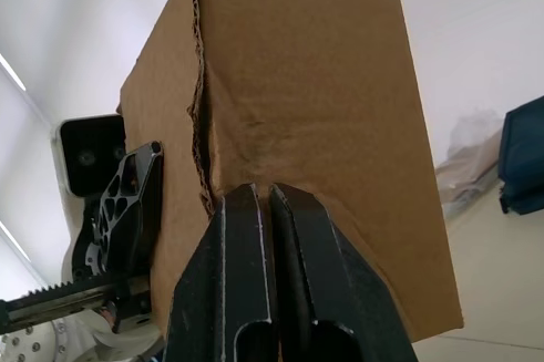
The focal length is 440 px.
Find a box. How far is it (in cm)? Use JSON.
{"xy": [274, 75], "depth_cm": 11.6}
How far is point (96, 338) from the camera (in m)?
0.243
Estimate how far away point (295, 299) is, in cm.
6.5
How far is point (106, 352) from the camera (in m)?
0.252
